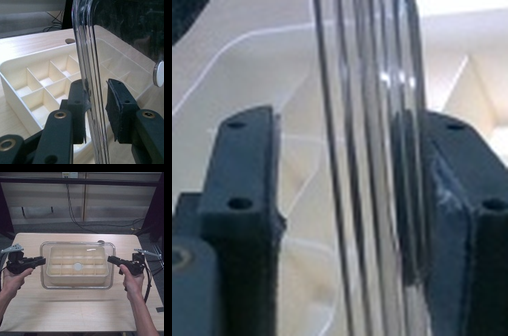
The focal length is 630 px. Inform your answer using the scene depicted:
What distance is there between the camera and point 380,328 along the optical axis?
0.091 metres

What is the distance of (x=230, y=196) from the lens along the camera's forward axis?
7.7 cm

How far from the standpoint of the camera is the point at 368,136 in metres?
0.088

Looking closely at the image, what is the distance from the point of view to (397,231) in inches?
3.50
